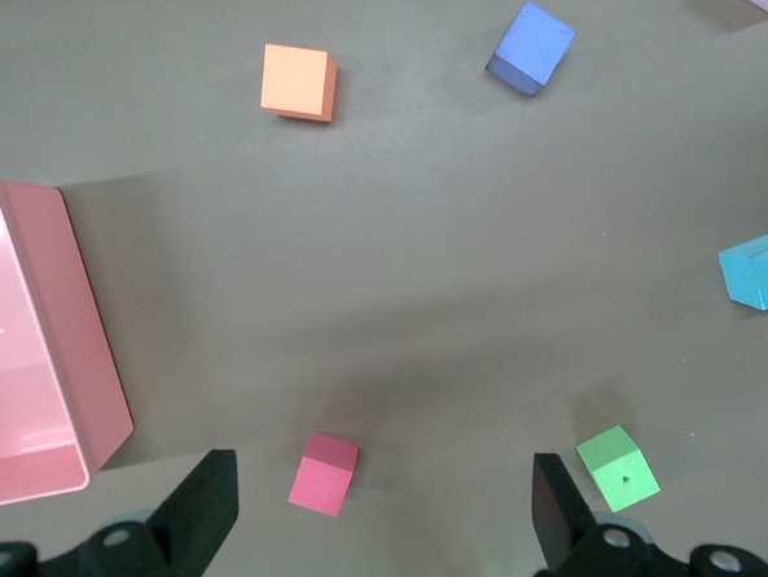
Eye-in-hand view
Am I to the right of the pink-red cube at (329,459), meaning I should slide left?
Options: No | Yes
Yes
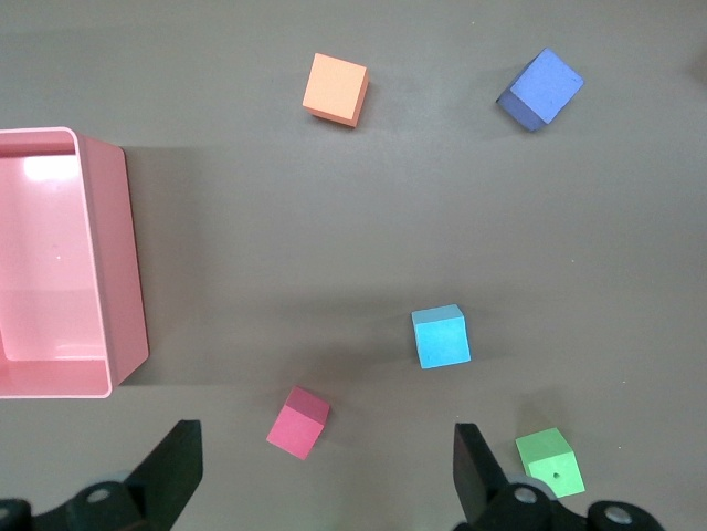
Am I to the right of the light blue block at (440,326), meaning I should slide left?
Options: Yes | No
No
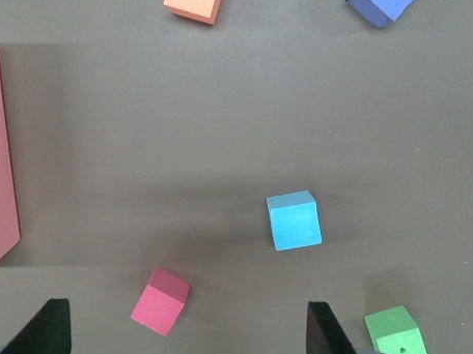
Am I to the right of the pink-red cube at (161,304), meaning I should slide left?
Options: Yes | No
Yes
